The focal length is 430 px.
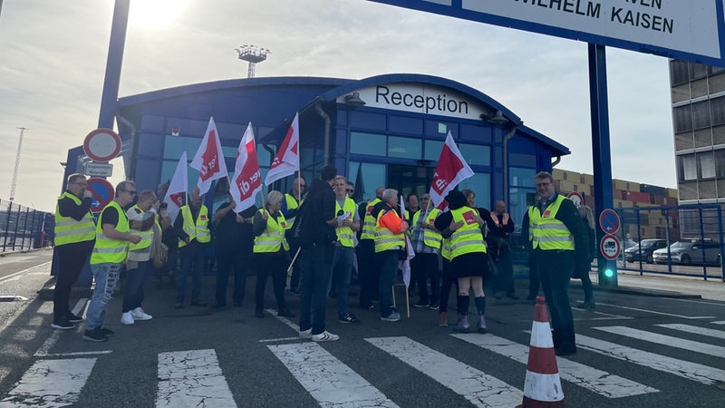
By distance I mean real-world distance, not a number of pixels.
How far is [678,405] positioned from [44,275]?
545 inches

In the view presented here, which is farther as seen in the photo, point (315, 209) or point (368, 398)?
point (315, 209)

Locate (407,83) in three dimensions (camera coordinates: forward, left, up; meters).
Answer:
(13.23, -1.39, 3.72)

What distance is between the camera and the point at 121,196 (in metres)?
5.40

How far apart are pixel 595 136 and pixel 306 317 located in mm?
10483

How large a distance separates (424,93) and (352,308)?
826 centimetres

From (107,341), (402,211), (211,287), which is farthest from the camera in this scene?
(211,287)

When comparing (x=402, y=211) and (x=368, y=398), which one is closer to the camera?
(x=368, y=398)

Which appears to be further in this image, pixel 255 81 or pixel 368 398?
pixel 255 81

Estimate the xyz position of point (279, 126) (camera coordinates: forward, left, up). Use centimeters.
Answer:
(1438, 279, 261)

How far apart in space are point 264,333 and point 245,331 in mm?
267

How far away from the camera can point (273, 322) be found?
6.12 m

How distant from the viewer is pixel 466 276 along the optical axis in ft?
18.6

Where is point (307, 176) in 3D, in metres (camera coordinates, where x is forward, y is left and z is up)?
(14.66, 1.88, 0.95)

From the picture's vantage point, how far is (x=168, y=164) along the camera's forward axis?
43.9ft

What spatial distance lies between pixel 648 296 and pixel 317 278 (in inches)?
360

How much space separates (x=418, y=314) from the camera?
7051mm

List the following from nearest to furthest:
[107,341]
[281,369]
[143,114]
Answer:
1. [281,369]
2. [107,341]
3. [143,114]

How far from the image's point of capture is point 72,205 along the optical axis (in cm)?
540

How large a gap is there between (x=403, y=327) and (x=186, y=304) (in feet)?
13.3

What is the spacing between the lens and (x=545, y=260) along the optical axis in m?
4.98

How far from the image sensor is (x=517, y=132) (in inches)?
623

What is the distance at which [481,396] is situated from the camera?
330 cm
